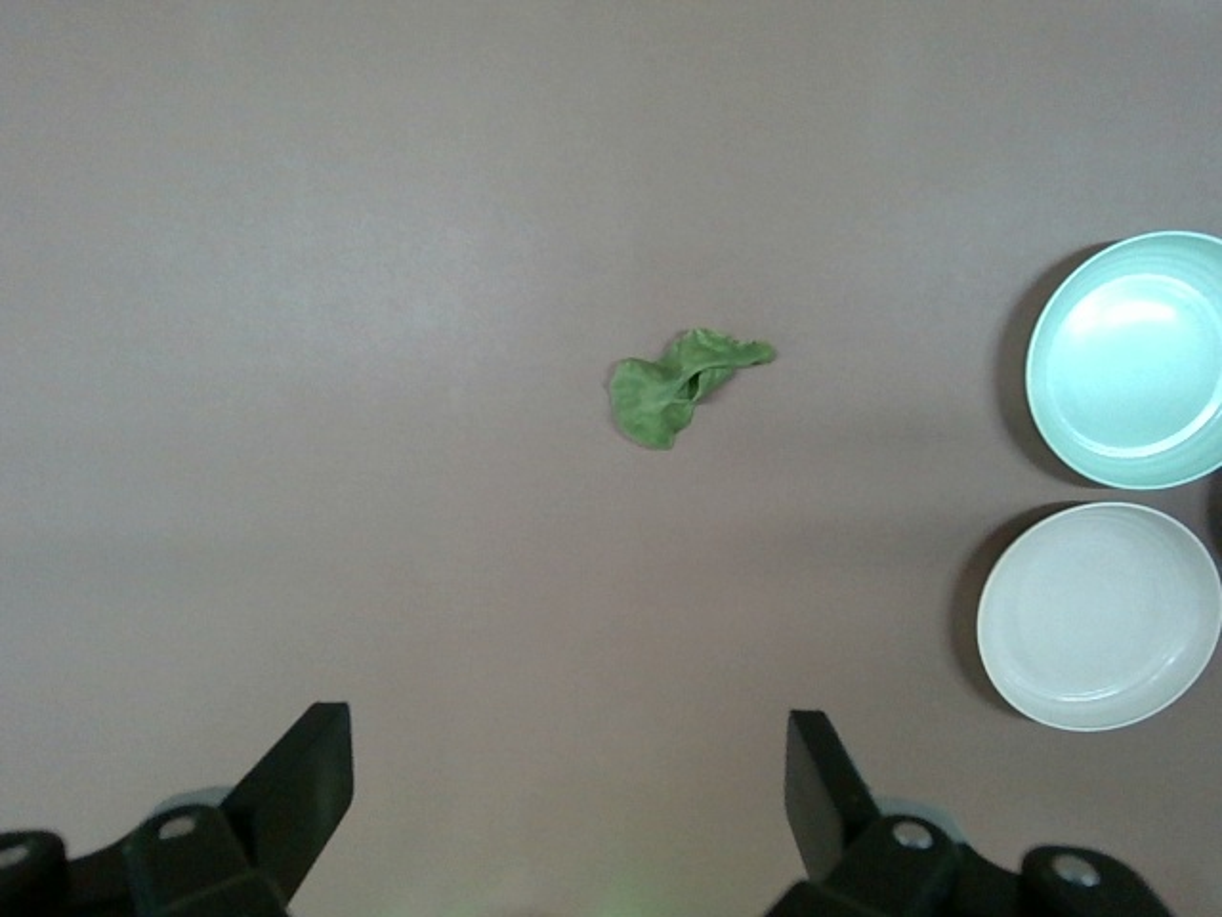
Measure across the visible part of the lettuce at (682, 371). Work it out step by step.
Real span ≈ 11.5 cm
Opposite edges: (617, 427), (726, 335)
Apparent span = √((726 - 617)² + (427 - 335)²) = 143 px
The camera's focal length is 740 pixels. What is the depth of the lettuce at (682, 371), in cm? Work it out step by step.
Distance = focal length × real span / apparent span = 740 × 11.5 / 143 = 59.5 cm
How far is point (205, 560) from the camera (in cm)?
64.2
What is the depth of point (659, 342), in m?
0.600
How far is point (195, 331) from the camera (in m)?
0.609
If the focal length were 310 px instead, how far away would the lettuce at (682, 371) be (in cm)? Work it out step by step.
Distance = focal length × real span / apparent span = 310 × 11.5 / 143 = 24.9 cm
